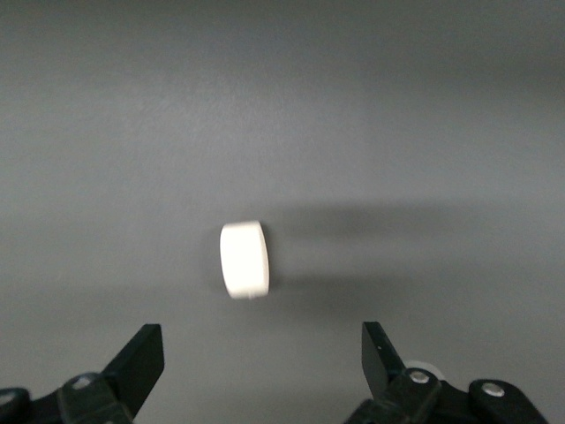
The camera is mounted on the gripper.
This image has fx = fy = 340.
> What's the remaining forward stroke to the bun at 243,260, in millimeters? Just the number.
119
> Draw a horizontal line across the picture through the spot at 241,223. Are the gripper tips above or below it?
below
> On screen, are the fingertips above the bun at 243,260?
no
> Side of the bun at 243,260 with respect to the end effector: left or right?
left
